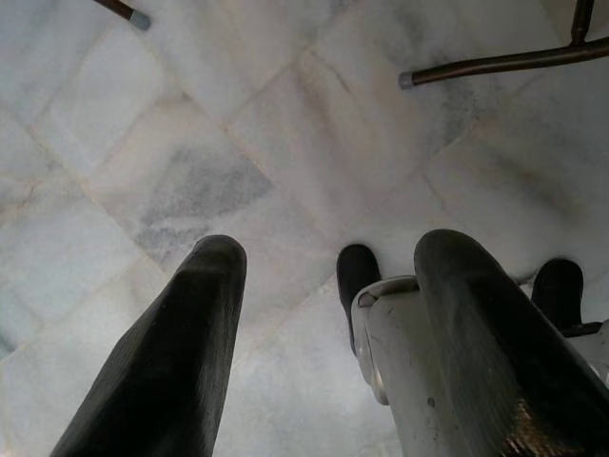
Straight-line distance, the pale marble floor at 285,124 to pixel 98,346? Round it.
Around 51 cm.
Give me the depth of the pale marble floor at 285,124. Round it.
Around 65 cm.
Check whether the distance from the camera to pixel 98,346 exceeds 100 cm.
No.
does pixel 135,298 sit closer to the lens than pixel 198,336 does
No.
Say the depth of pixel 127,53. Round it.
Around 66 cm.
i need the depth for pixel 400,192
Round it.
Around 64 cm.
